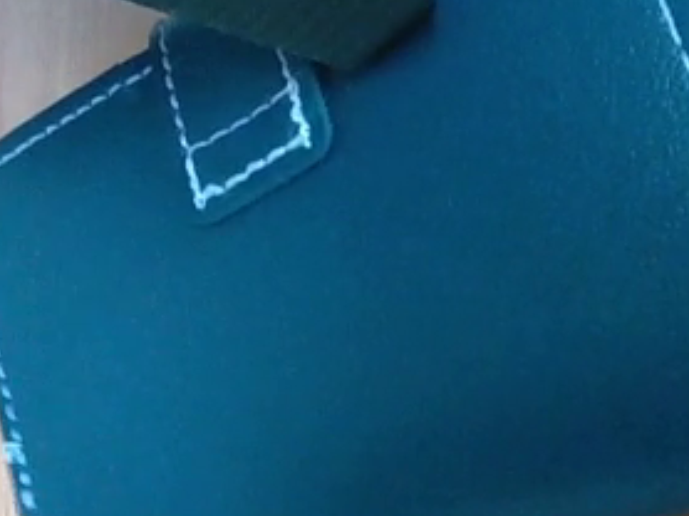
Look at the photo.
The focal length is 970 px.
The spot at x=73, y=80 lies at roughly 17.3 cm from the camera.
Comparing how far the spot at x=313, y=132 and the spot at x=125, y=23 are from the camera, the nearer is the spot at x=313, y=132.
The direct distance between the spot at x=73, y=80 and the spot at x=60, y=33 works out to 1.0 cm.
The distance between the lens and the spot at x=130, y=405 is 12.3 cm.
